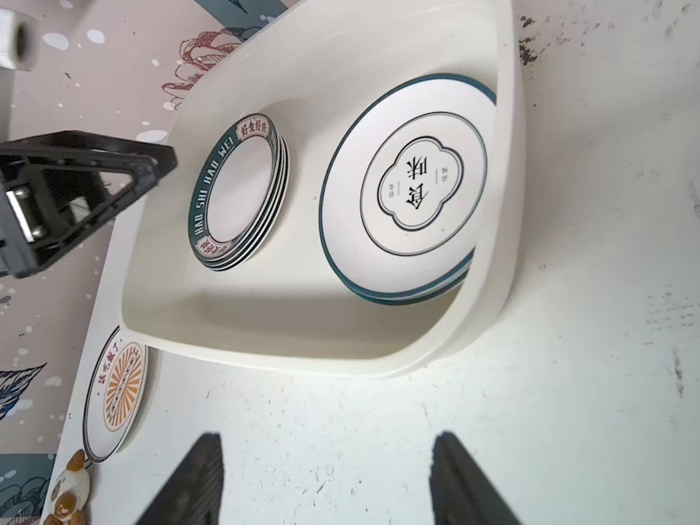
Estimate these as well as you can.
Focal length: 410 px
How far back from the lens is the surface at x=539, y=500? Answer: 24.7 cm
Give the range difference of the surface at x=128, y=120 relative to the surface at x=206, y=312. Answer: 17.9 cm
distance camera the surface at x=479, y=503 Answer: 7.8 cm
How far away from the viewer does the surface at x=305, y=428 sit? Answer: 36.7 cm
Report the depth value at the surface at x=436, y=26. Answer: 37.2 cm
What's the z-distance of the surface at x=230, y=358 from the camera? Answer: 30.8 cm
